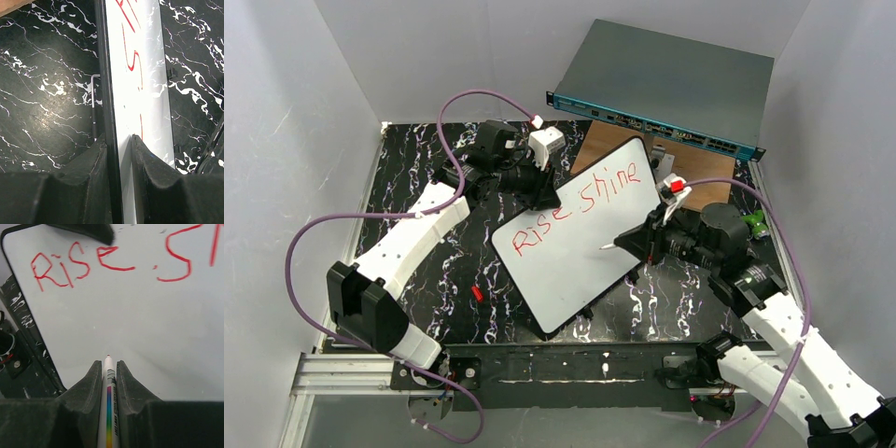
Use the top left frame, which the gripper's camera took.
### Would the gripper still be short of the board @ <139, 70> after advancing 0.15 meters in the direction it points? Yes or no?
No

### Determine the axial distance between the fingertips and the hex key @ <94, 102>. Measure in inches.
~6.7 inches

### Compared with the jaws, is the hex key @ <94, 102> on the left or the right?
Left

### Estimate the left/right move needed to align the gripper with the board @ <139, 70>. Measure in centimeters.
Right by 1.8 centimeters

